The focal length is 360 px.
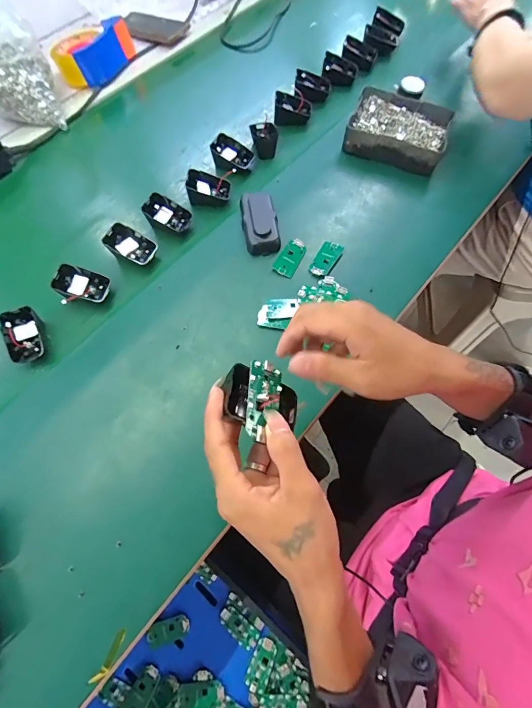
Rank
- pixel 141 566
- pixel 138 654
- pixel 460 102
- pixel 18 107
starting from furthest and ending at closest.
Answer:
pixel 460 102
pixel 18 107
pixel 138 654
pixel 141 566

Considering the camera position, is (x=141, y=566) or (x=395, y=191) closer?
(x=141, y=566)

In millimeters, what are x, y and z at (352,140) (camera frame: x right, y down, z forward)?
(145, -356, 599)

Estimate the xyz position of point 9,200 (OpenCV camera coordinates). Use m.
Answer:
(-0.482, -0.289, 0.677)

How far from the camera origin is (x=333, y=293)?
501mm

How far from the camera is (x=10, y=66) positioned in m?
0.61

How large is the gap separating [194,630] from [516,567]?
1.571 feet

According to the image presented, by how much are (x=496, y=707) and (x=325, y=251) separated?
1.599ft

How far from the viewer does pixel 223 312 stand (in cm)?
49.2

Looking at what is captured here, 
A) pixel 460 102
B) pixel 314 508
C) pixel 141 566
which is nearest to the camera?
pixel 314 508

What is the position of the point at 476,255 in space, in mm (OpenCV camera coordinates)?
(467, -218, 797)

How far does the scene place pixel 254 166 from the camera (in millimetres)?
629

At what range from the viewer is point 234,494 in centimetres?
23.9

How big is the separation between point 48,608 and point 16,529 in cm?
9.1

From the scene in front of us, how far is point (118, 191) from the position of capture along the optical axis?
0.82 meters

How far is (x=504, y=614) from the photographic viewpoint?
0.24 m

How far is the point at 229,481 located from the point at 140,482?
223mm

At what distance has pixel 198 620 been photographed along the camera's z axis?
54.2cm

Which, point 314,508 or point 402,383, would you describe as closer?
point 314,508

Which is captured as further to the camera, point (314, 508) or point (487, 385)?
point (487, 385)

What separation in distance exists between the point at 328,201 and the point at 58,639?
2.136 ft

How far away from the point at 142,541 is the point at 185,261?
0.37 m

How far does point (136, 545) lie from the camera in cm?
38.9
